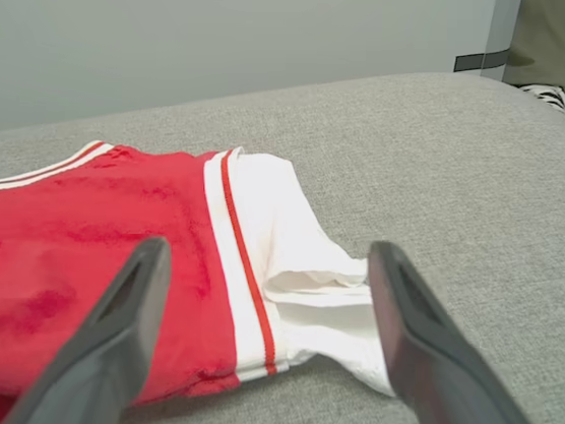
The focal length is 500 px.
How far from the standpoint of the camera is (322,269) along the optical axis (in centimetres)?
19.8

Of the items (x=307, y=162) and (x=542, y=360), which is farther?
(x=307, y=162)

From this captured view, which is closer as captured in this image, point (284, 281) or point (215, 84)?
point (284, 281)

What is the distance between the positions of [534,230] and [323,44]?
0.392 meters

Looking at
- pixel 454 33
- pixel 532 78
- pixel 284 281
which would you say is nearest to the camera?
pixel 284 281

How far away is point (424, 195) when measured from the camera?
0.916ft

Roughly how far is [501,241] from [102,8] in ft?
1.495

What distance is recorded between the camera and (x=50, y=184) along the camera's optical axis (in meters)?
0.276

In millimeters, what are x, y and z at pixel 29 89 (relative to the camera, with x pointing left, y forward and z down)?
(282, 538, -136)

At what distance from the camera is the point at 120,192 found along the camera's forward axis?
10.24 inches

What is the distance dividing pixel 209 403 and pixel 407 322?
11.3cm

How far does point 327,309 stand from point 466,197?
0.126 meters

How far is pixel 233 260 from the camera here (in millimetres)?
219

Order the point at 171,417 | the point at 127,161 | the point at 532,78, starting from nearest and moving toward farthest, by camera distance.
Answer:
the point at 171,417
the point at 127,161
the point at 532,78

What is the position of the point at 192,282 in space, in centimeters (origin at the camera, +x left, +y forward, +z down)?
(3.8, 21.0, 3.0)

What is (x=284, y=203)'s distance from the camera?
0.779ft

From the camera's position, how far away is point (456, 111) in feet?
1.220

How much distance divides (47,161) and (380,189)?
0.213 meters

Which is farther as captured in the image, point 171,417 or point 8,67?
point 8,67

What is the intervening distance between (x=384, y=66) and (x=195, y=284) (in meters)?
0.482

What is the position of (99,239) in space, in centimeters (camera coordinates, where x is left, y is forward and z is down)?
(8.9, 23.8, 1.3)

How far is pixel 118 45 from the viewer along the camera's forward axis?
53.6cm

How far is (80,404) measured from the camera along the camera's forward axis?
6.8 centimetres
